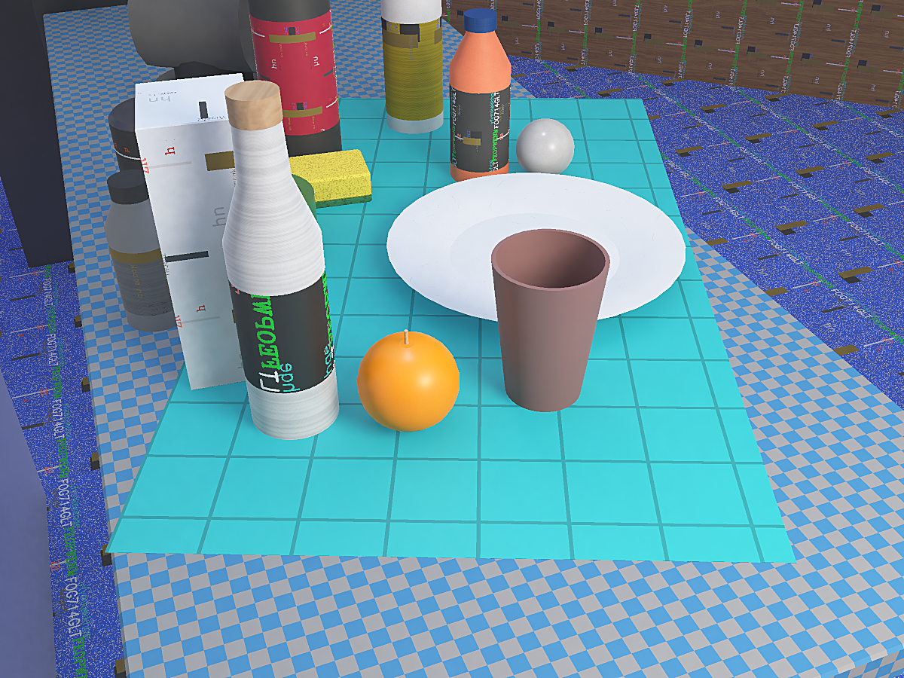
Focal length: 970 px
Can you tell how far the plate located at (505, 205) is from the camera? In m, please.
Approximately 0.891 metres
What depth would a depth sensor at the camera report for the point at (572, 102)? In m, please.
Approximately 1.103 metres
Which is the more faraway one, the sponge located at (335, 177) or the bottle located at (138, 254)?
The sponge
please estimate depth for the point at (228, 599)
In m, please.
Approximately 0.540 metres
